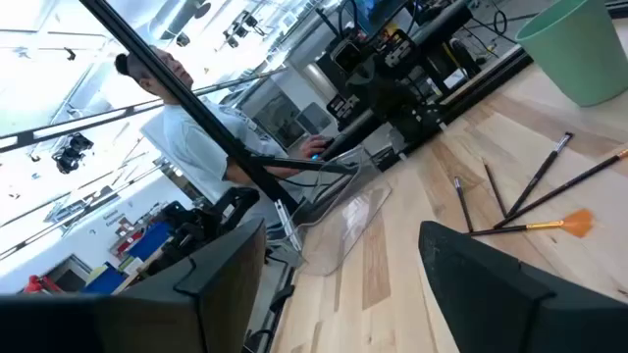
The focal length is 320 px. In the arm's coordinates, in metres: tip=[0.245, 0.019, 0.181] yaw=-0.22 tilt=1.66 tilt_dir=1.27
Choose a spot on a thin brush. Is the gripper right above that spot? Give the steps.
Thin brush: pixel (576, 222)
Where the gripper would land: below the image
Offset right in the image ~ 0.129 m
Offset up in the image ~ 0.172 m
Image right, in the arm's axes = (cos(yaw), sin(yaw)) = (cos(-0.22), sin(-0.22)) = (0.976, -0.218)
Image up, in the arm's axes = (-sin(yaw), cos(yaw)) = (0.218, 0.976)
Move = offset right * image right + offset up * image up = 0.129 * (0.976, -0.218) + 0.172 * (0.218, 0.976) = (0.163, 0.140) m
Goal = tip + move = (0.245, 0.019) + (0.163, 0.140) = (0.408, 0.159) m
Distance to move = sqrt(0.163**2 + 0.140**2) = 0.215 m
Lined up (within 0.02 m)? 0.215 >= 0.02, so no
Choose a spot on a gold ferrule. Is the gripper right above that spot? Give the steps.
Gold ferrule: pixel (548, 225)
Where the gripper would land: below the image
Offset right in the image ~ 0.113 m
Offset up in the image ~ 0.188 m
Image right, in the arm's axes = (cos(yaw), sin(yaw)) = (cos(-0.22), sin(-0.22)) = (0.976, -0.218)
Image up, in the arm's axes = (-sin(yaw), cos(yaw)) = (0.218, 0.976)
Move = offset right * image right + offset up * image up = 0.113 * (0.976, -0.218) + 0.188 * (0.218, 0.976) = (0.151, 0.159) m
Goal = tip + move = (0.245, 0.019) + (0.151, 0.159) = (0.396, 0.178) m
Distance to move = sqrt(0.151**2 + 0.159**2) = 0.219 m
Lined up (within 0.02 m)? 0.219 >= 0.02, so no
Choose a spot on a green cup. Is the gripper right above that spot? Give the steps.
Green cup: pixel (567, 38)
Where the gripper would land: below the image
Offset right in the image ~ 0.281 m
Offset up in the image ~ 0.286 m
Image right, in the arm's axes = (cos(yaw), sin(yaw)) = (cos(-0.22), sin(-0.22)) = (0.976, -0.218)
Image up, in the arm's axes = (-sin(yaw), cos(yaw)) = (0.218, 0.976)
Move = offset right * image right + offset up * image up = 0.281 * (0.976, -0.218) + 0.286 * (0.218, 0.976) = (0.337, 0.218) m
Goal = tip + move = (0.245, 0.019) + (0.337, 0.218) = (0.582, 0.237) m
Distance to move = sqrt(0.337**2 + 0.218**2) = 0.401 m
Lined up (within 0.02 m)? 0.401 >= 0.02, so no
